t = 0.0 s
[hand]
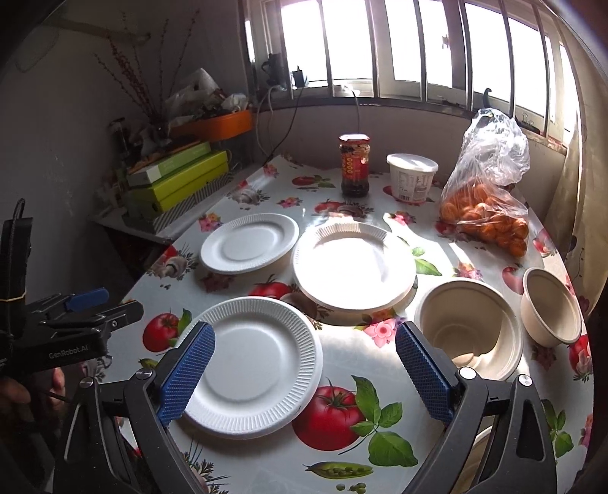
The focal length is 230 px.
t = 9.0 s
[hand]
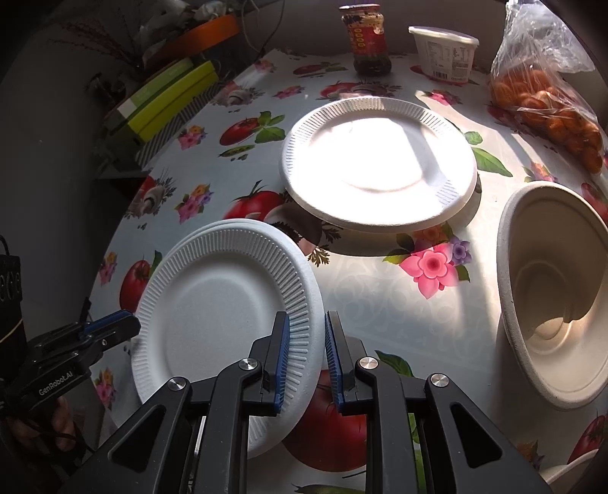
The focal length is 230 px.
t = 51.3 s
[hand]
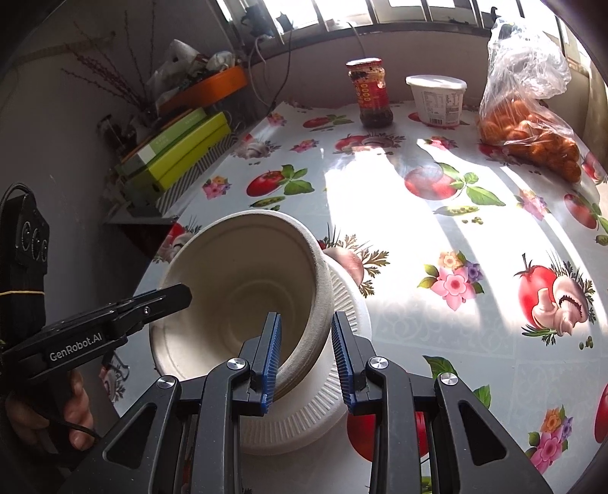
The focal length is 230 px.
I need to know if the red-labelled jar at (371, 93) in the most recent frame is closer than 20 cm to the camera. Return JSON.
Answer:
{"estimate": false}
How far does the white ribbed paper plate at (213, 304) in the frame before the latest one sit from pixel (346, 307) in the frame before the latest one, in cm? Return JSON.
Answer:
{"estimate_cm": 9.7}
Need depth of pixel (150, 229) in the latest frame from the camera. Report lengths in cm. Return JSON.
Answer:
{"estimate_cm": 83.1}
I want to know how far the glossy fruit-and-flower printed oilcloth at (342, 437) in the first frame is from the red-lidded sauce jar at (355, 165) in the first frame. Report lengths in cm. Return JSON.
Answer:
{"estimate_cm": 47.2}
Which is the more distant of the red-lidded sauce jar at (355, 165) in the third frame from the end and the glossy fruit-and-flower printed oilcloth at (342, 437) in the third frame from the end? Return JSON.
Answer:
{"estimate": "red-lidded sauce jar"}
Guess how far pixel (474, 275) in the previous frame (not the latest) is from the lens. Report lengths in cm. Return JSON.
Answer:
{"estimate_cm": 12.2}
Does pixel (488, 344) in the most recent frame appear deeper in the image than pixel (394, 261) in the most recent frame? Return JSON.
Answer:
{"estimate": false}
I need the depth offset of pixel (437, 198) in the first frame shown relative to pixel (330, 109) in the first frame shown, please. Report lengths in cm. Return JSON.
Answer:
{"estimate_cm": -12.0}
